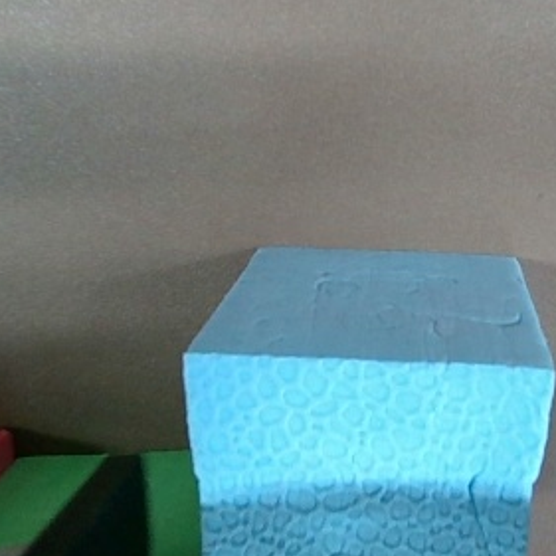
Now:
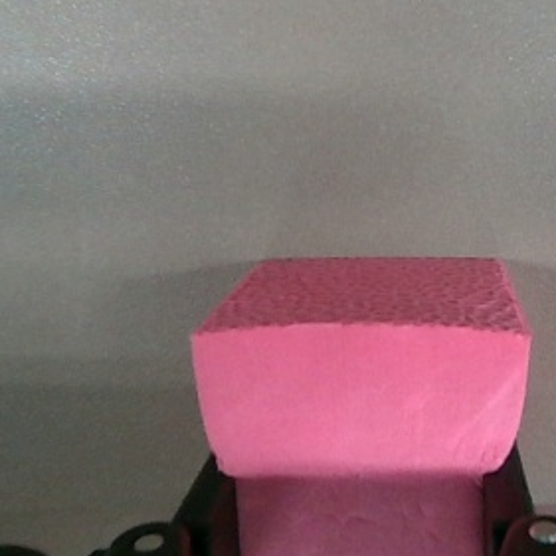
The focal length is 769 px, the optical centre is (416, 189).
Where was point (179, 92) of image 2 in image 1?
out of view
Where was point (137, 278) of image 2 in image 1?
out of view
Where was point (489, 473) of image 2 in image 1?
on the gripper
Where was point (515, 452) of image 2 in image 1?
on the gripper
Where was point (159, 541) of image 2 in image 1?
on the gripper
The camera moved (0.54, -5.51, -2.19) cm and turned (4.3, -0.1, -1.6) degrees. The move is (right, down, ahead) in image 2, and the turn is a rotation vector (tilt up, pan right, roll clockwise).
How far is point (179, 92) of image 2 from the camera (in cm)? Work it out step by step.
In image 1: out of view, so can't triangulate
Depth ≈ 18.5 cm
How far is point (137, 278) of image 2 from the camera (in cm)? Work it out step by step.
In image 1: out of view, so can't triangulate
Depth ≈ 19.0 cm
